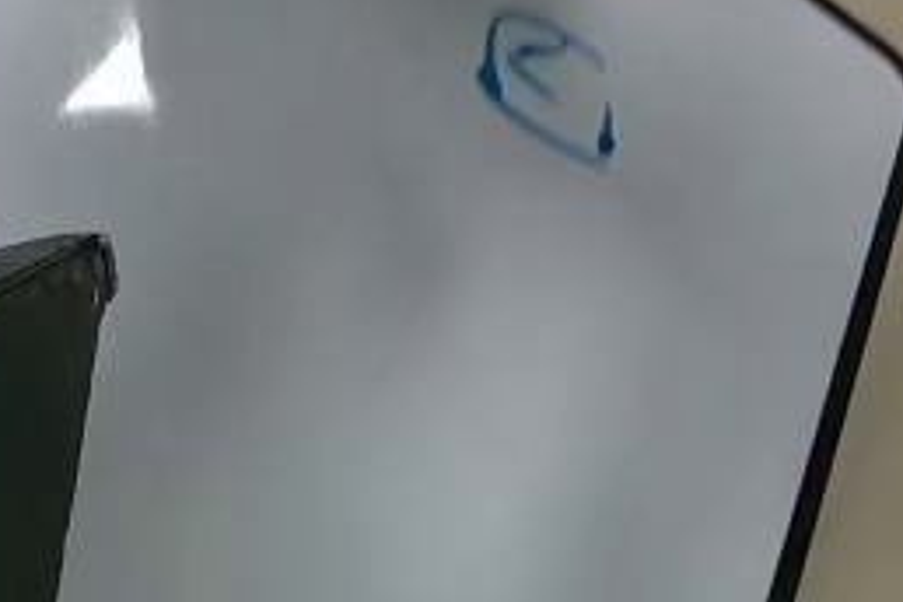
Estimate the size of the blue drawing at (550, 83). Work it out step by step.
Actual span ≈ 2.8 cm
Edge pixels: (484, 39), (615, 126)
Apparent span = √((615 − 484)² + (126 − 39)²) = 157 px
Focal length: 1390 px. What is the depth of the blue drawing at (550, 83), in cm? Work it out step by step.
Distance from the camera = focal length × actual span / apparent span = 1390 × 2.8 / 157 = 24.8 cm
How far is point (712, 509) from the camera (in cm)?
21.8
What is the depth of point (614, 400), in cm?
22.0
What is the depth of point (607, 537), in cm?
20.8
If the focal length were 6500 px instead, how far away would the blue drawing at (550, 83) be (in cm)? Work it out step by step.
Distance from the camera = focal length × actual span / apparent span = 6500 × 2.8 / 157 = 115.9 cm
